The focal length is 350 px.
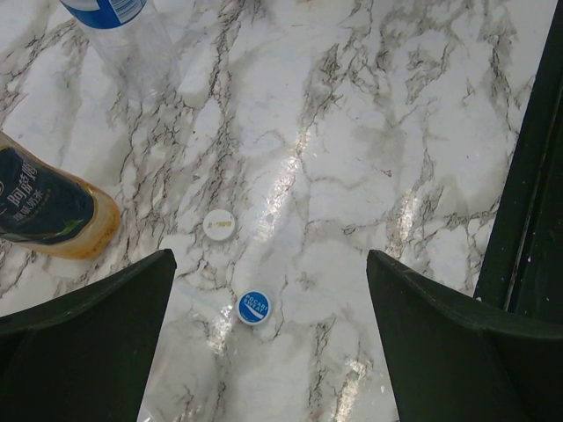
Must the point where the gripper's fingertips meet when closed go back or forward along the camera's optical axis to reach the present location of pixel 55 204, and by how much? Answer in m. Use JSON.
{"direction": "forward", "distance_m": 0.076}

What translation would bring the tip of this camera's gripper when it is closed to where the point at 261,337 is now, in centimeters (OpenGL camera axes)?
(-1.2, -8.5, -14.2)

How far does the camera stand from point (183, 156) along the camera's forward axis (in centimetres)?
33.1

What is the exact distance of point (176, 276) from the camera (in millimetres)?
303

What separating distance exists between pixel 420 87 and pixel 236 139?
0.648 feet

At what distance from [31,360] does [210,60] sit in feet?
1.15

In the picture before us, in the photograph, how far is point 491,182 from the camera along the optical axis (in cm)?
33.0

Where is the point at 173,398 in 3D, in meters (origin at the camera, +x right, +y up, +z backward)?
(-0.090, -0.150, -0.278)

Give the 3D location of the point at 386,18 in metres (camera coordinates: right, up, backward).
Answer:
(0.113, 0.218, -0.377)

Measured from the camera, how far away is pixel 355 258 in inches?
12.20

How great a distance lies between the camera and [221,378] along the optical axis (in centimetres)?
28.3

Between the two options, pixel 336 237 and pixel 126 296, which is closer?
pixel 126 296

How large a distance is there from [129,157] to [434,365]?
0.32 m

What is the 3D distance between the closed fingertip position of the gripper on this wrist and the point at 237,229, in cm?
16.9

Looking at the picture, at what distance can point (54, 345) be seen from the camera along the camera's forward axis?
0.07 metres

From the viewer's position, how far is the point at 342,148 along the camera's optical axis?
1.104 ft

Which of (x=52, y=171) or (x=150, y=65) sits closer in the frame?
(x=52, y=171)

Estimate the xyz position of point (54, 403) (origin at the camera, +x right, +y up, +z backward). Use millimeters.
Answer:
(-50, -41, -74)

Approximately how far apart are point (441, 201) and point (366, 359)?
0.16 metres

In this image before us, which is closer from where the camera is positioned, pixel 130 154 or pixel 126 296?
pixel 126 296

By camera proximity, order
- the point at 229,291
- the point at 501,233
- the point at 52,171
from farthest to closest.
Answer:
the point at 501,233 → the point at 229,291 → the point at 52,171

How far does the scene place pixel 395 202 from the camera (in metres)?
0.32

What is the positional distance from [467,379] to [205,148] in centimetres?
30.5

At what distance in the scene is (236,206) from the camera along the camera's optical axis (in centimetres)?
32.0

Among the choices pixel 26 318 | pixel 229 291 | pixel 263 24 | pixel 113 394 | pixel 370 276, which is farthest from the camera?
pixel 263 24

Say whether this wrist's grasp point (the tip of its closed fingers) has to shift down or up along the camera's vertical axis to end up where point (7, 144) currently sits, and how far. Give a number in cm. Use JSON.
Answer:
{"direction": "up", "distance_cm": 5.7}

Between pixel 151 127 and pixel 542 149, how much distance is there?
0.39 m
